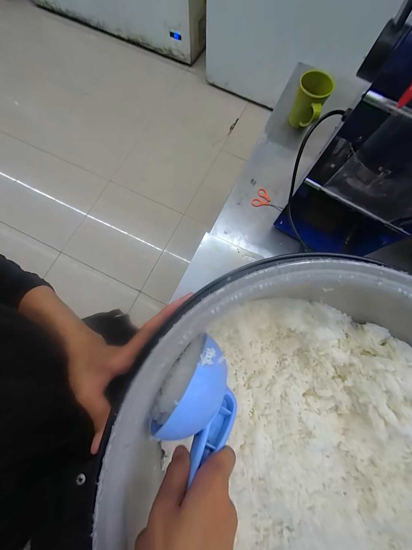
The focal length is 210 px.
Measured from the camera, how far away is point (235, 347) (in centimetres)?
29.9

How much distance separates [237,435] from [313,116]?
0.732 meters

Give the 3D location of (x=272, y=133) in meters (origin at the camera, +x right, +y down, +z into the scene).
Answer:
(0.197, -0.420, 0.623)

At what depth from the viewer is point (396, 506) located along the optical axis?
0.212 m

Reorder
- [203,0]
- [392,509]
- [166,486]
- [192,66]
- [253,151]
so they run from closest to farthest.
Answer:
[166,486] < [392,509] < [253,151] < [203,0] < [192,66]

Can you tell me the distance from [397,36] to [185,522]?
502 mm

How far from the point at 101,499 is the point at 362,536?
272mm

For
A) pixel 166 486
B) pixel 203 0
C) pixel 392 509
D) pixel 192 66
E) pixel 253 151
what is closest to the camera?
pixel 166 486

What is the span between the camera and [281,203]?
571mm

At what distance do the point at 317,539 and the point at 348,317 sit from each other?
9.57 inches

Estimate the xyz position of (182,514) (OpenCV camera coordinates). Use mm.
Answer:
(-14, 146, 128)

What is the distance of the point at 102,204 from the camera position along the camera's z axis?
1.643 meters

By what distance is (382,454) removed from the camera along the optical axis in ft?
0.785

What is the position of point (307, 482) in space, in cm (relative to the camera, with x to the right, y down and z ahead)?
(11.9, 24.1, 24.4)

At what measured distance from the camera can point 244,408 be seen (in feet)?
0.924

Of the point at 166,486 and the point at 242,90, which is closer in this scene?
the point at 166,486

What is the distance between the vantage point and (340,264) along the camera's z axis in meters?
0.180

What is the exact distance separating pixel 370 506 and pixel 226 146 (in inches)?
76.73

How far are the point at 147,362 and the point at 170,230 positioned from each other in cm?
162.8

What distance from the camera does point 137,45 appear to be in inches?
73.93

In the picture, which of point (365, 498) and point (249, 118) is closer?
point (365, 498)

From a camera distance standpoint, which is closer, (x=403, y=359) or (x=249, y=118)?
(x=403, y=359)

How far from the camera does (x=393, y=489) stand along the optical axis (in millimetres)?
219
